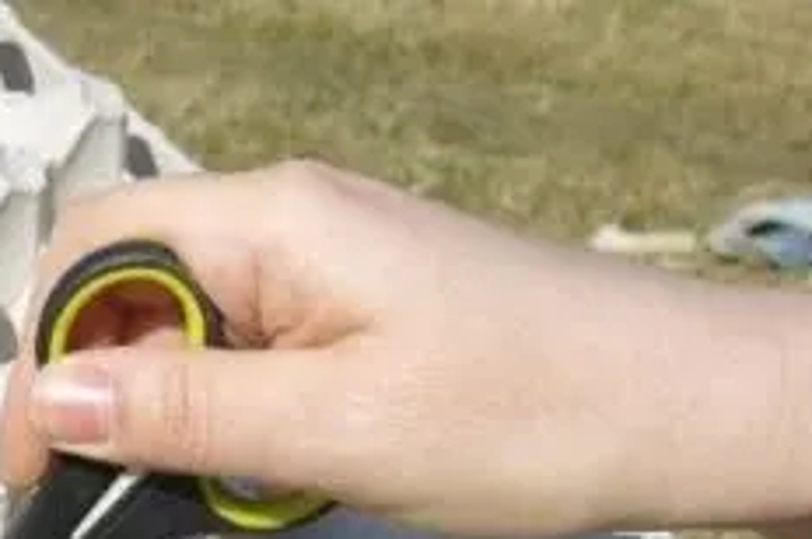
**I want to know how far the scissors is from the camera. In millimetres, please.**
about 749 mm

